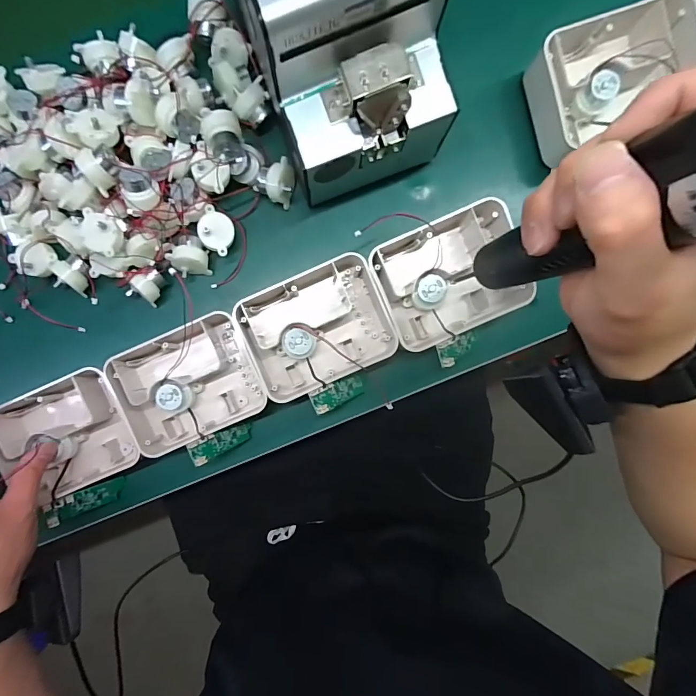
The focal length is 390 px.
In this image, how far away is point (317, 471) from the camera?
47.0 cm

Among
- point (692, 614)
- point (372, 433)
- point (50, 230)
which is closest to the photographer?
point (692, 614)

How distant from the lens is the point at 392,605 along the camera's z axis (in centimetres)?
30.6

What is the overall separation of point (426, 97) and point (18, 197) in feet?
1.18

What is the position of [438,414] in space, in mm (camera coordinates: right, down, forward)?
(113, 88, 498)

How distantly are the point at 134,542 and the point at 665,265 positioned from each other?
1.16m

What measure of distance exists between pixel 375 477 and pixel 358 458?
33 millimetres

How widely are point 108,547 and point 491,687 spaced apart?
979mm

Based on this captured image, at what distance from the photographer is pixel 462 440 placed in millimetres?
489

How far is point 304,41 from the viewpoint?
26.5 centimetres

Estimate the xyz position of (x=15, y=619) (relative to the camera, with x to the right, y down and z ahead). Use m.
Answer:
(-0.260, 0.213, 0.271)

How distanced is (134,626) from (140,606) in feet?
0.15

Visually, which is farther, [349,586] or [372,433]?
[372,433]

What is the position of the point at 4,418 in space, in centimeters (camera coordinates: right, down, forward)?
(-32.2, 6.7, 34.0)

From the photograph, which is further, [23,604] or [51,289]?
[51,289]

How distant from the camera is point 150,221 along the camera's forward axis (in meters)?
0.35

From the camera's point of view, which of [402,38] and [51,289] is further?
[51,289]

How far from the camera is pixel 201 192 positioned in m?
0.36

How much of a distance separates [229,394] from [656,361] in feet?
1.04

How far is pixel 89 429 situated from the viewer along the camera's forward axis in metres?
0.37

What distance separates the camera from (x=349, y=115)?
308mm

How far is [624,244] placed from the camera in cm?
14.8

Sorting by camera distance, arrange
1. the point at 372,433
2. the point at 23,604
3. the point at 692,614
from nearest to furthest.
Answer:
the point at 692,614 < the point at 23,604 < the point at 372,433
